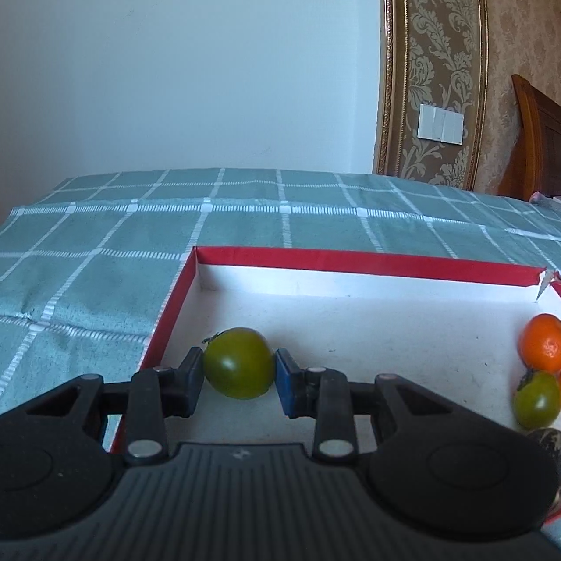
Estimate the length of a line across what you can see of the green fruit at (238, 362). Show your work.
Actual size ≈ 3.4 cm
Opposite edges: (238, 327), (238, 398)
Size in pixels = 398 - 327 = 71 px
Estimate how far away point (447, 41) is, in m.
0.548
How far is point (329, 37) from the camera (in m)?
0.588
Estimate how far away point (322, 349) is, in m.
0.186
